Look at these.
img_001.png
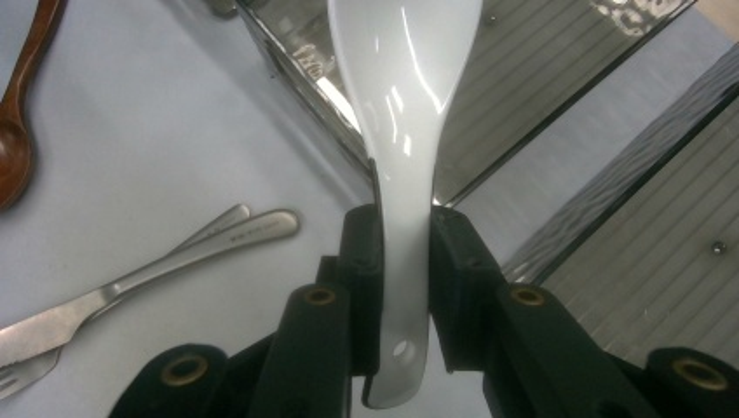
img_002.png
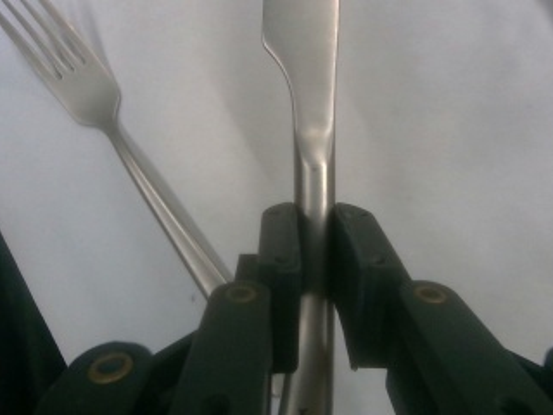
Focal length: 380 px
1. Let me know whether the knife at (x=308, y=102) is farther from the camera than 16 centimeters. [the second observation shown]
No
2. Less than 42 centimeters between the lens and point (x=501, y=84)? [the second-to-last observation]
Yes
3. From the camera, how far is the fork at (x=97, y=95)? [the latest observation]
Approximately 15.8 centimeters
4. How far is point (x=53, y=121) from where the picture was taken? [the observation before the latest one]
Approximately 23.9 centimeters
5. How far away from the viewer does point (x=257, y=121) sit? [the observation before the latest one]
Approximately 23.6 centimeters
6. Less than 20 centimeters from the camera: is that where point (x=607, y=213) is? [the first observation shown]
Yes
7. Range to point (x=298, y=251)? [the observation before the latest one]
Approximately 22.2 centimeters
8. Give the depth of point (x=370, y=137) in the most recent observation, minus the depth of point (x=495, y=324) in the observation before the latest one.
8.4 centimeters
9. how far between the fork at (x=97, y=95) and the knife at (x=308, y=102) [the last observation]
Approximately 10.8 centimeters
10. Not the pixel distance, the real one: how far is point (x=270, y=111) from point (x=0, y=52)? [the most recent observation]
Approximately 11.9 centimeters
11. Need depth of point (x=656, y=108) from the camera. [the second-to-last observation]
Approximately 23.1 centimeters
